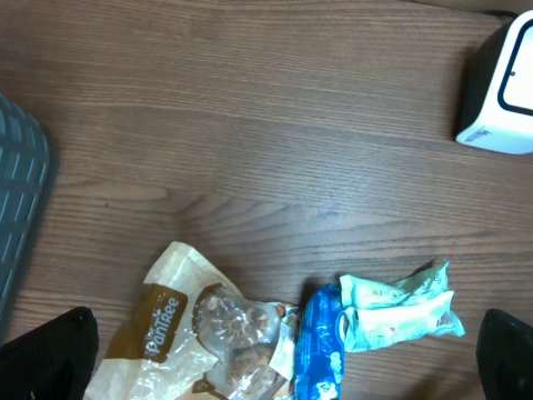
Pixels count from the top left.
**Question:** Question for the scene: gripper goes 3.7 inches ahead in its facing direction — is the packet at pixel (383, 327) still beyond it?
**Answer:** Yes

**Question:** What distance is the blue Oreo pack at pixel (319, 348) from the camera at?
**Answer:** 13.8 inches

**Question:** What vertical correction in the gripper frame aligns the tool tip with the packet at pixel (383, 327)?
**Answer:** 7.9 inches down

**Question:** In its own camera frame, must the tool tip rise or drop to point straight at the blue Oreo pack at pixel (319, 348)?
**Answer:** Down

